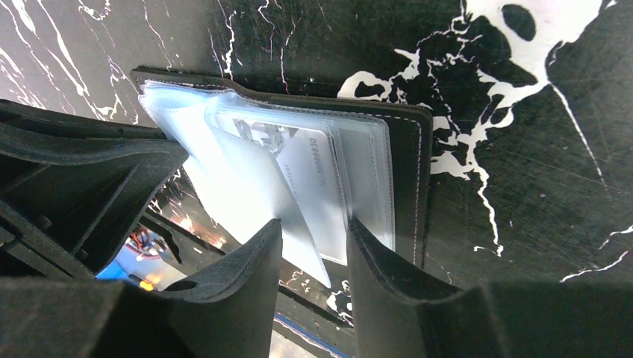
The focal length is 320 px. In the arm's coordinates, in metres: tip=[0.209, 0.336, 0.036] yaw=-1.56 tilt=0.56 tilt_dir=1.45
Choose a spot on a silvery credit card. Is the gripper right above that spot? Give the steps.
Silvery credit card: pixel (299, 145)
Spot straight below the gripper: (310, 207)
Gap right in the image: about -0.003 m
Gap up in the image: about 0.038 m
Image right, in the arm's axes = (cos(yaw), sin(yaw)) = (cos(-1.56), sin(-1.56)) = (0.011, -1.000)
Image up, in the arm's axes = (-sin(yaw), cos(yaw)) = (1.000, 0.011)
Move = gap right * image right + gap up * image up = -0.003 * (0.011, -1.000) + 0.038 * (1.000, 0.011) = (0.038, 0.003) m
New position = tip + move = (0.209, 0.336) + (0.038, 0.003) = (0.247, 0.339) m
Length of the move = sqrt(0.038^2 + 0.003^2) = 0.038 m
Lined up (within 0.02 m)? 0.038 >= 0.02, so no
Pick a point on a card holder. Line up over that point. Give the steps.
Card holder: pixel (407, 118)
Spot straight below the gripper: (310, 207)
Gap right in the image: about 0.035 m
Gap up in the image: about 0.059 m
Image right, in the arm's axes = (cos(yaw), sin(yaw)) = (cos(-1.56), sin(-1.56)) = (0.011, -1.000)
Image up, in the arm's axes = (-sin(yaw), cos(yaw)) = (1.000, 0.011)
Move = gap right * image right + gap up * image up = 0.035 * (0.011, -1.000) + 0.059 * (1.000, 0.011) = (0.059, -0.034) m
New position = tip + move = (0.209, 0.336) + (0.059, -0.034) = (0.268, 0.302) m
Length of the move = sqrt(0.059^2 + (-0.034)^2) = 0.068 m
Lined up to begin with (within 0.02 m)? 0.068 >= 0.02, so no
